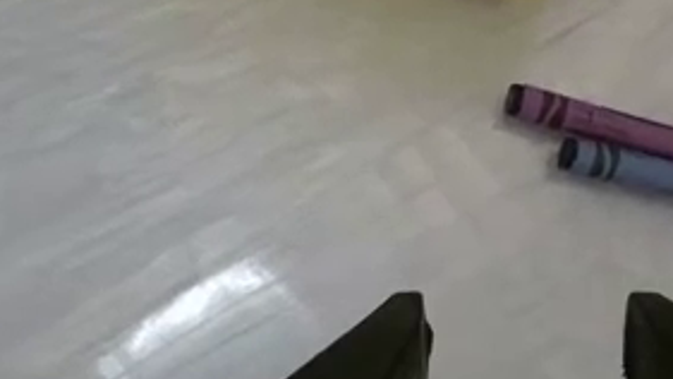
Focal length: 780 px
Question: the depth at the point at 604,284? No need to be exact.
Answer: Maybe 0.18 m.

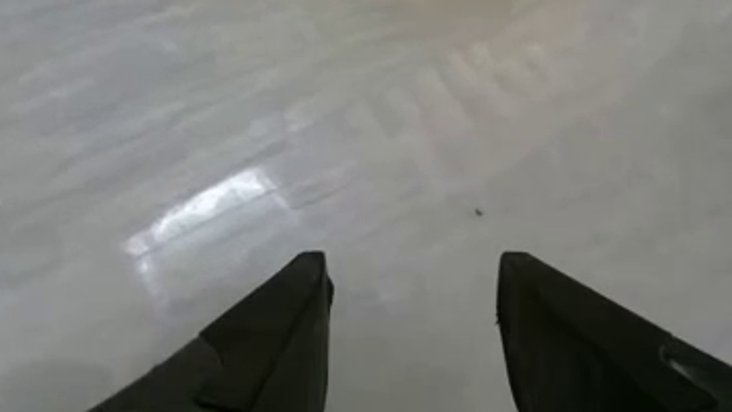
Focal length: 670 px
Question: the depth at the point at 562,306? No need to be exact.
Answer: Maybe 0.08 m.

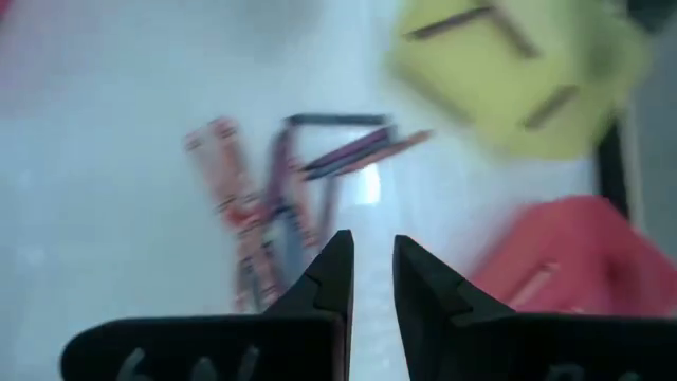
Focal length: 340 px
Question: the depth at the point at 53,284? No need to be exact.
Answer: Maybe 0.31 m.

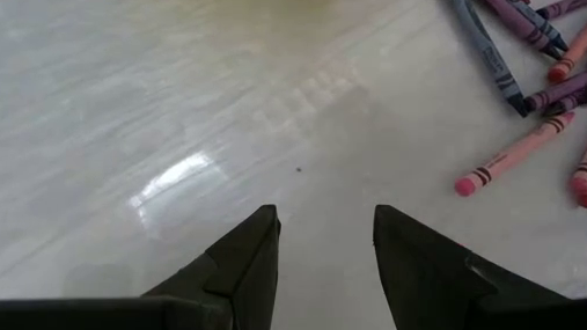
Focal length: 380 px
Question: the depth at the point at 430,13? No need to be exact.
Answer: Maybe 0.21 m.

